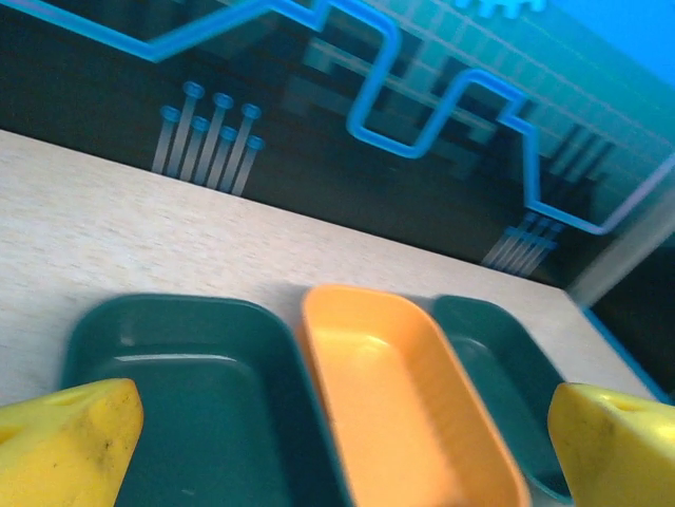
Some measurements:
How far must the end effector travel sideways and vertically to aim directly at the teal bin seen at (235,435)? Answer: 0.08 metres left, then 0.20 metres down
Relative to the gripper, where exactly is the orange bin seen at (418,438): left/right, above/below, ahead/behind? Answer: 0.07 metres right, then 0.27 metres down, then 0.21 metres forward
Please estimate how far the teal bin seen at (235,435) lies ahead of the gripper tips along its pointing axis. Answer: about 0.15 metres
